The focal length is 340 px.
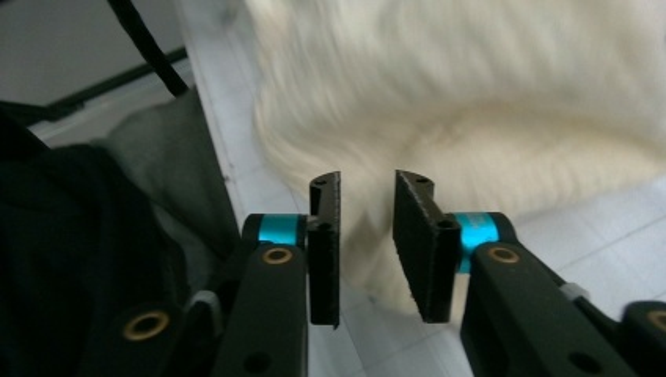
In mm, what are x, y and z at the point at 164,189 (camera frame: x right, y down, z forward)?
(-138, 1, 278)

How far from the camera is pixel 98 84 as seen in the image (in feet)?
4.367

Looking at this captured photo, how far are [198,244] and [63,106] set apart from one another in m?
1.438

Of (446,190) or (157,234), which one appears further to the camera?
(157,234)

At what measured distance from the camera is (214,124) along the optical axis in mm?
186

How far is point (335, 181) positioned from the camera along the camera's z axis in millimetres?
91

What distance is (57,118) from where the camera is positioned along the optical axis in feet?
4.267

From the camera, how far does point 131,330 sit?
1.99 inches

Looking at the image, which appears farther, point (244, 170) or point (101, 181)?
point (101, 181)

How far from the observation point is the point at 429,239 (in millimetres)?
72

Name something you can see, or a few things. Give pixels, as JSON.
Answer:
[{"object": "blurred cloth", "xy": [473, 102]}]

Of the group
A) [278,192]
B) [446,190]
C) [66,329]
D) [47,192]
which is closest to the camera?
[446,190]

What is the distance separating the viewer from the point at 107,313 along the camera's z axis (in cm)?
19.6

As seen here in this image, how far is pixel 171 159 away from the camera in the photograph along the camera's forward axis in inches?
11.19

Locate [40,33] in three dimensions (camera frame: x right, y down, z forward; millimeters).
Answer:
(-1397, -737, 1622)

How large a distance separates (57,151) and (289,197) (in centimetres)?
25.2

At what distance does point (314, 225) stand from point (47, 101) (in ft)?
5.659

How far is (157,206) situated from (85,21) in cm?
186.8
